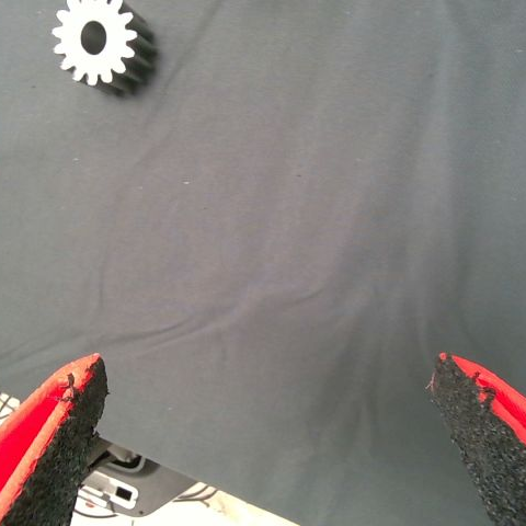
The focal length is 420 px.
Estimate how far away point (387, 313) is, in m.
0.215
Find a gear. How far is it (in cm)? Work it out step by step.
Location: (104, 37)
Edge pixels: (55, 46), (152, 46)
Size in pixels = 152 − 55 = 97 px
Actual size ≈ 4.6 cm
Depth = focal length × actual size ÷ size in pixels = 420 × 4.6 ÷ 97 = 19.9 cm
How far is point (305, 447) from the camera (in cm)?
23.8
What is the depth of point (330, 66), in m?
0.199
